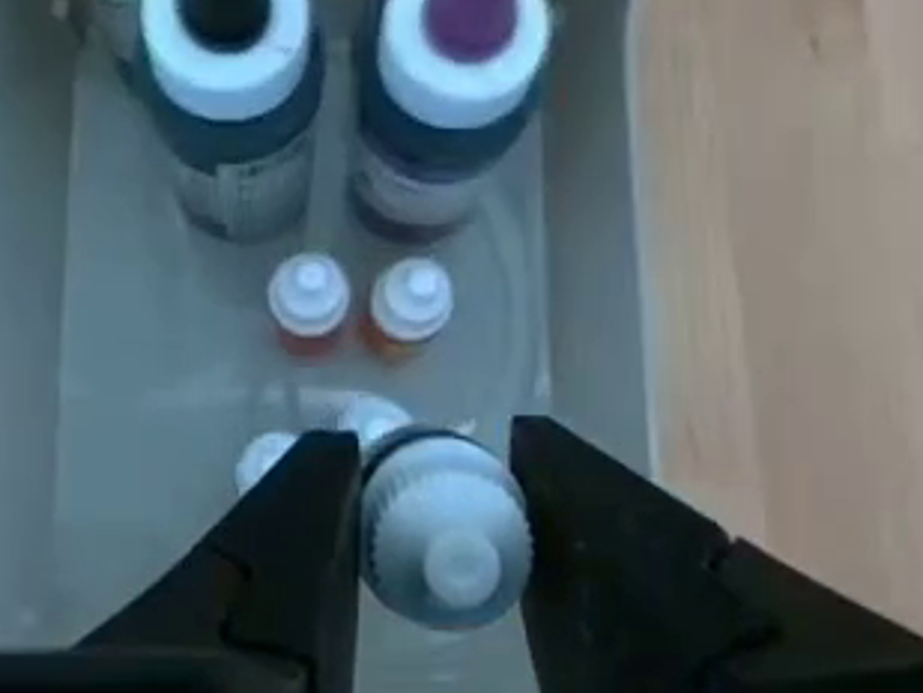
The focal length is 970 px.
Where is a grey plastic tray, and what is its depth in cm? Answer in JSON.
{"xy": [100, 374], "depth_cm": 24.2}
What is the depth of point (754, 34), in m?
0.270
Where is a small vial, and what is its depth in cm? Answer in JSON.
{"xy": [410, 300], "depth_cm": 20.7}
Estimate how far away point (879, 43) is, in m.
0.272
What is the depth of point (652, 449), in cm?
18.8
